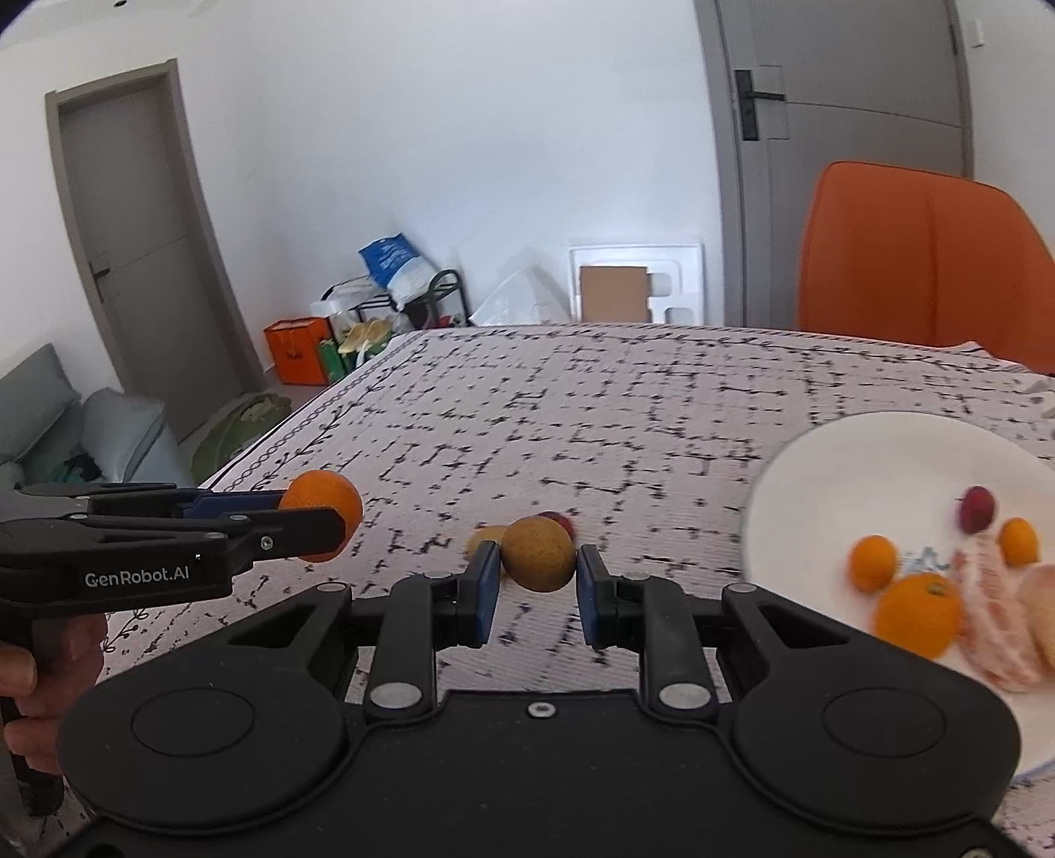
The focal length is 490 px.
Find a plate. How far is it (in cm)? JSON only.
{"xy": [891, 474], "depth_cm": 21.4}
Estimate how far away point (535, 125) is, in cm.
145.4
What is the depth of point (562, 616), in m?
0.210
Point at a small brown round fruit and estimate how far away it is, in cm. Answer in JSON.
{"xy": [536, 546], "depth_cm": 12.8}
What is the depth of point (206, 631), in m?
0.219
